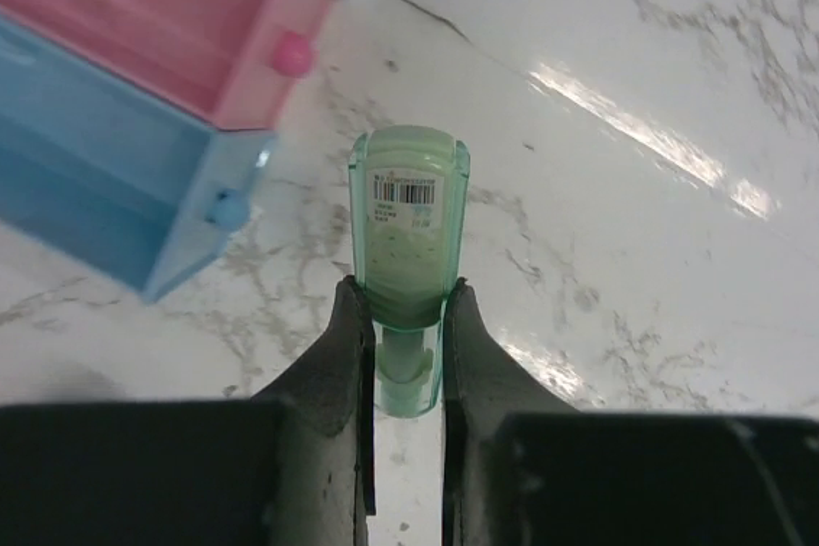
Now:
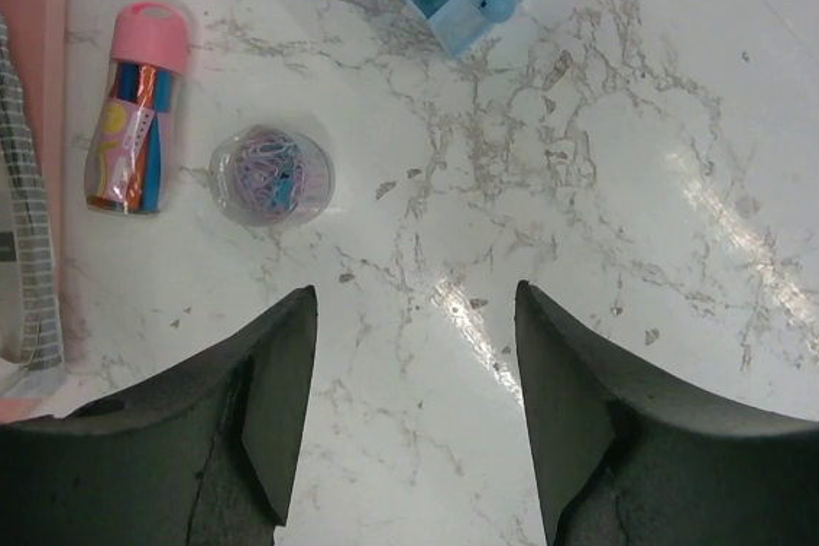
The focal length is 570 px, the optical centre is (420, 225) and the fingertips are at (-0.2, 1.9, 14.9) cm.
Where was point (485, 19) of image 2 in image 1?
[222, 231]
